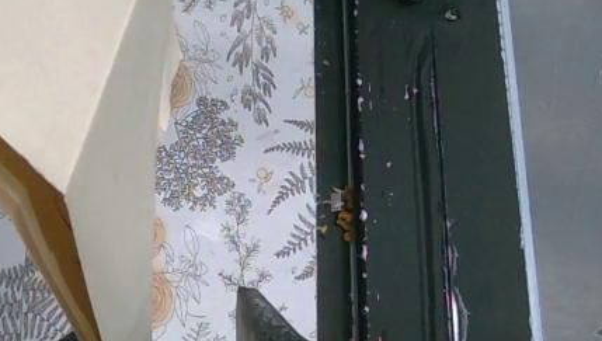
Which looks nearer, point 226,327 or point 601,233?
point 226,327

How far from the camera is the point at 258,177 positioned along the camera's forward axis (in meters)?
0.41

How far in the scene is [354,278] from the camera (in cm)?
41.8

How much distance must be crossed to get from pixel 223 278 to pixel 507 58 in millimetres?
284

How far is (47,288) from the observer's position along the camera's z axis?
1.120 feet

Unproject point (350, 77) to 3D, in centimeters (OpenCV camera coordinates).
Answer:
(3.3, -6.7, 46.6)

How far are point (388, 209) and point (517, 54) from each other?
0.573 feet

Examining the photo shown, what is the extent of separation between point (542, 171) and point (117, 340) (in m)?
0.44

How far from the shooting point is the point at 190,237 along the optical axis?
1.251 feet

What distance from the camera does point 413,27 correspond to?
0.49 m

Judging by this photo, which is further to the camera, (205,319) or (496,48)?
(496,48)

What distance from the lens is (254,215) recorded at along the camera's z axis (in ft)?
1.31

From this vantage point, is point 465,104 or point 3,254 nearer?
point 3,254

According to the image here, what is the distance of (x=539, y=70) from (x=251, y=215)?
0.26m

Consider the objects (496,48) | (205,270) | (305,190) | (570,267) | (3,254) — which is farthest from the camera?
(496,48)

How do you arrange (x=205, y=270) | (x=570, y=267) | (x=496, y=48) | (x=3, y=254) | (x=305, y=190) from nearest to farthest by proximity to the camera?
(x=3, y=254), (x=205, y=270), (x=305, y=190), (x=570, y=267), (x=496, y=48)

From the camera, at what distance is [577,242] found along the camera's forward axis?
1.546ft

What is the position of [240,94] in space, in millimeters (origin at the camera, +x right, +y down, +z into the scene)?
(-44, -52, 426)

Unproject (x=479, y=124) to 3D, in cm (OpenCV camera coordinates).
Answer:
(12.7, -3.3, 47.7)

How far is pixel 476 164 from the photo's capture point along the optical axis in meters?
0.47

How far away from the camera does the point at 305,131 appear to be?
43.2 centimetres

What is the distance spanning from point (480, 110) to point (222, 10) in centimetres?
20.4

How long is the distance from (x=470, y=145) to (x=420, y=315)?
133mm
